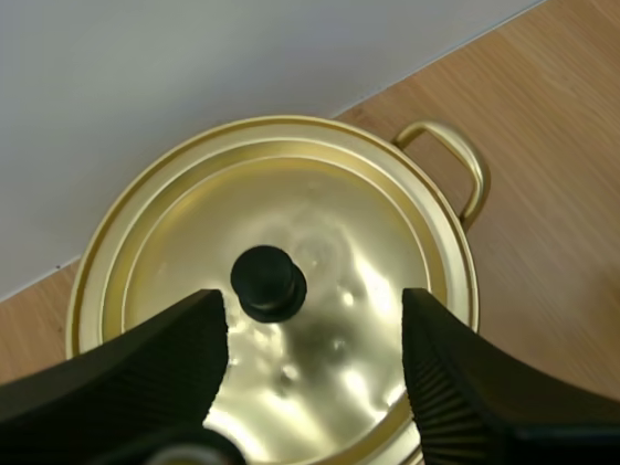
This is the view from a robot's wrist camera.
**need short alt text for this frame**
Dark gripper fingers over a shiny gold pot with a black-knobbed lid.

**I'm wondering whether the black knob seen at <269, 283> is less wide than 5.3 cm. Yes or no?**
Yes.

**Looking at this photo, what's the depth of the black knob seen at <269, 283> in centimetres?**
16

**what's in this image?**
A wrist or gripper camera view looking down at a gold-colored lidded pot on a wood-look surface next to a pale wall, with dark gripper fingers at the bottom of the frame.

